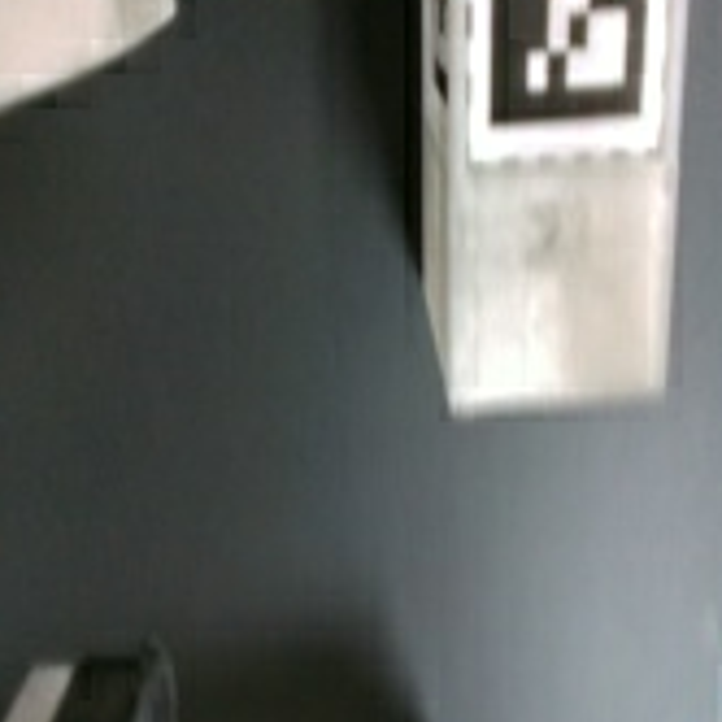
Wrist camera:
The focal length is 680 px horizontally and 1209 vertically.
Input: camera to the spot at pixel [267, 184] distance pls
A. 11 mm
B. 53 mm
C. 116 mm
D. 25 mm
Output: C. 116 mm
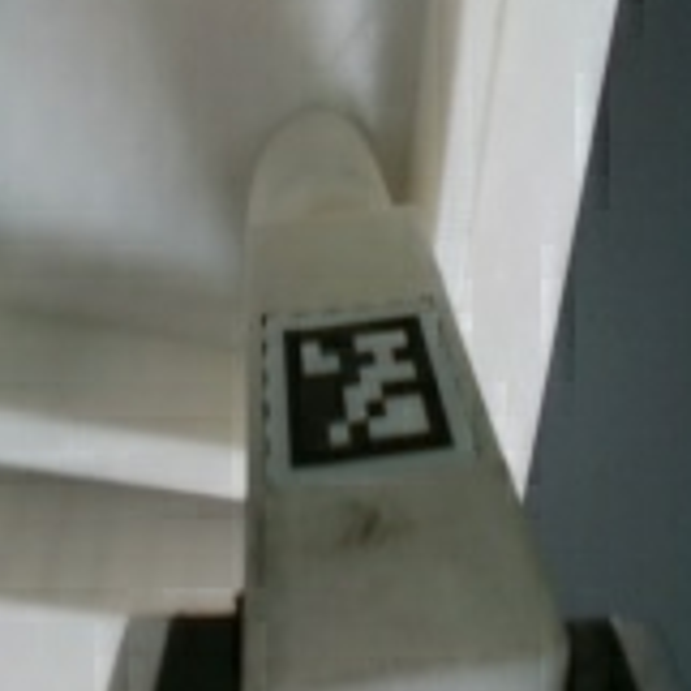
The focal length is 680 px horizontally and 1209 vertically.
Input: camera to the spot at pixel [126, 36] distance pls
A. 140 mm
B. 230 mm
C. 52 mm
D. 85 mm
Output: A. 140 mm
